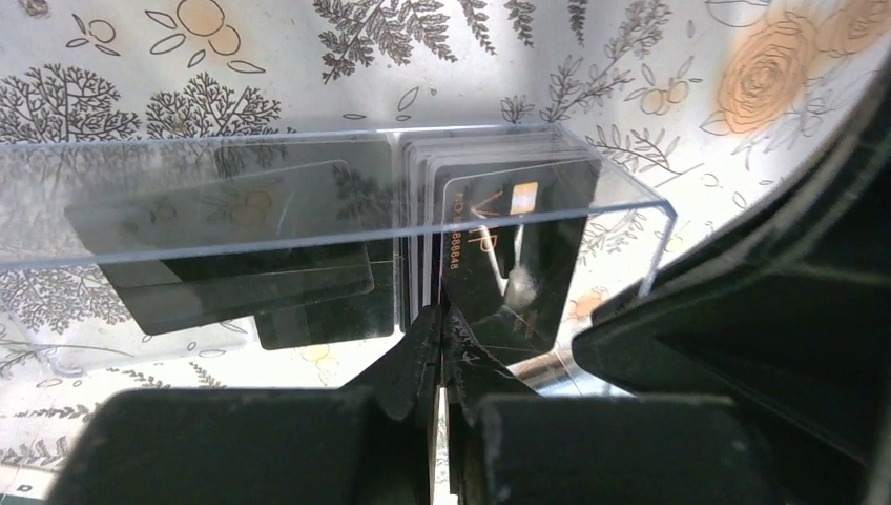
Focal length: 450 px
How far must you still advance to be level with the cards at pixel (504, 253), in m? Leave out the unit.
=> 0.016
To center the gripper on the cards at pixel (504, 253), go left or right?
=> right
